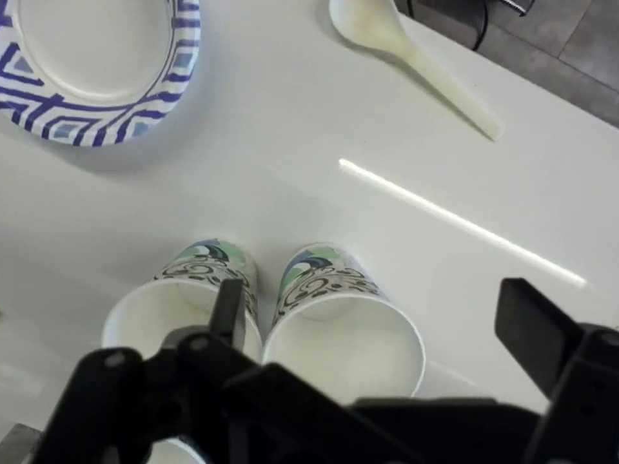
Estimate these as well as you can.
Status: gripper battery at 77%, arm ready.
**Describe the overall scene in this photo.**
A white, glossy surface holds disposable tableware, including paper cups, a patterned plate and a pale spoon. Black gripper fingers reach in from the bottom of the view, and a grey tiled floor shows in the top right corner.

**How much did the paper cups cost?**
I can't tell the price of the cups from the photo.

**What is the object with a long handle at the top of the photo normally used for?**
It is normally used for scooping, stirring or eating food.

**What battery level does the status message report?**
77%

**distance from camera to the spoon at (x=420, y=61)? A rough figure will do.**
The camera is 0.31 meters from the spoon at (x=420, y=61).

